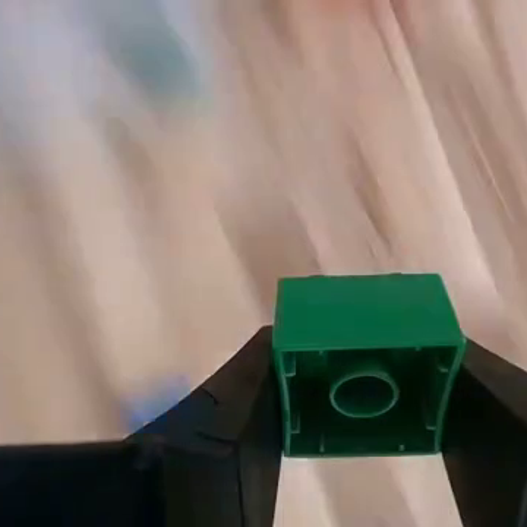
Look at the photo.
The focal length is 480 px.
<question>What's the grasp width for the green block at (362, 363), in inches?</question>
<answer>1.3 inches</answer>
<question>Work out how far the green block at (362, 363) is from the camera's viewpoint. (Unit: inches)</question>
<answer>3.3 inches</answer>
